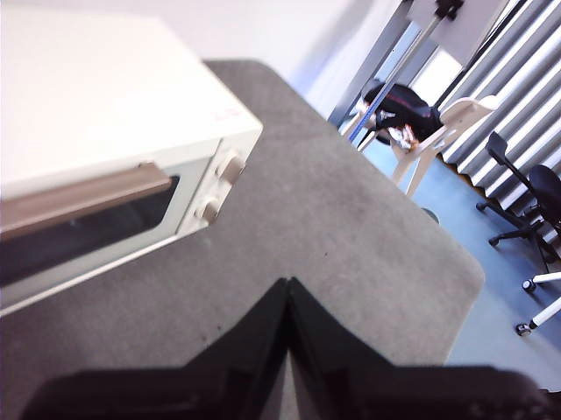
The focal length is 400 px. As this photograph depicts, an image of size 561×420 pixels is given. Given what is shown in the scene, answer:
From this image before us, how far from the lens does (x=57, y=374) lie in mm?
380

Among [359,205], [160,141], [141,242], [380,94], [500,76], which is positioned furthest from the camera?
[500,76]

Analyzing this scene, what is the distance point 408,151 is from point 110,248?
178.9cm

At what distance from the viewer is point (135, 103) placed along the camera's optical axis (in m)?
0.38

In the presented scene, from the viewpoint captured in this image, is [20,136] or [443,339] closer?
[20,136]

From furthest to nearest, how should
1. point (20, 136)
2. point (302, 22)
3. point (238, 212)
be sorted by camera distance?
point (302, 22) → point (238, 212) → point (20, 136)

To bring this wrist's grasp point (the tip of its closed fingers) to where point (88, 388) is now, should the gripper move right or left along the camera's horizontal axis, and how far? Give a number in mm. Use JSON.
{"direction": "left", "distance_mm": 28}

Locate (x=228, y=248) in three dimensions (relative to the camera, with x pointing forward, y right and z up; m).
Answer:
(0.584, -0.086, -0.055)

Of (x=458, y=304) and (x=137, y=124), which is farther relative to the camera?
(x=458, y=304)

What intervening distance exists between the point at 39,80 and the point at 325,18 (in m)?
1.04

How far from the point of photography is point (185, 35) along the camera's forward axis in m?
0.86

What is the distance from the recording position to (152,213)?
43.1 centimetres

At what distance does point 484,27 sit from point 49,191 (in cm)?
115.6

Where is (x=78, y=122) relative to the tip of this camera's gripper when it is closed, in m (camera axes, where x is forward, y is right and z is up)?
(0.205, -0.172, 0.102)

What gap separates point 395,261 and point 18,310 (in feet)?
1.95

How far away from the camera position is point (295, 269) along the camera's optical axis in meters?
0.62

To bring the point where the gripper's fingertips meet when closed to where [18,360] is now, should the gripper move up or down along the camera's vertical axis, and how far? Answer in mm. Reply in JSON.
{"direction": "down", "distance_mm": 112}

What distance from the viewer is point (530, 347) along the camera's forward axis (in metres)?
2.29

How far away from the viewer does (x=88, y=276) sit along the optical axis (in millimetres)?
434

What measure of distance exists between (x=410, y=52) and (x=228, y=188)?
961 mm

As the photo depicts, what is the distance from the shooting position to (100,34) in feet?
1.40

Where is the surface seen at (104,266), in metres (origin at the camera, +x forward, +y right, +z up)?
(0.443, -0.202, -0.062)

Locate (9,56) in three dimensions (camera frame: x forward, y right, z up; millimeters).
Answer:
(343, -240, 134)

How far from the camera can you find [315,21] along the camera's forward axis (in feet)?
3.85

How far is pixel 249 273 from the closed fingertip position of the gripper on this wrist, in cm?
45.5

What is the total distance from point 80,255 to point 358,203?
1.865 ft

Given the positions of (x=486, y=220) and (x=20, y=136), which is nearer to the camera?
(x=20, y=136)
